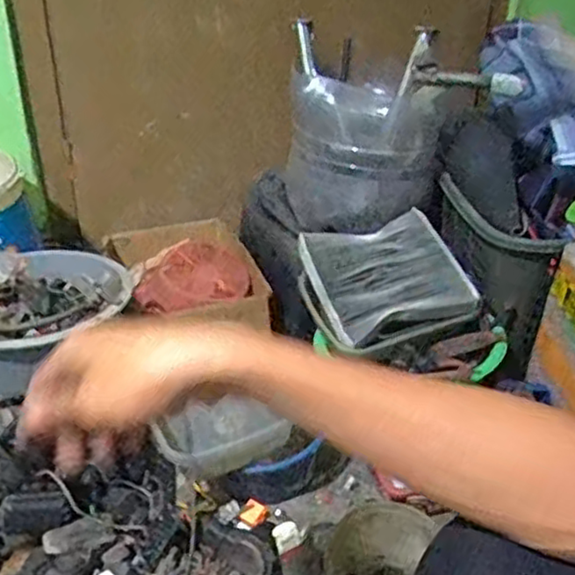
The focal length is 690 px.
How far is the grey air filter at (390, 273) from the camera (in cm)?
102.3
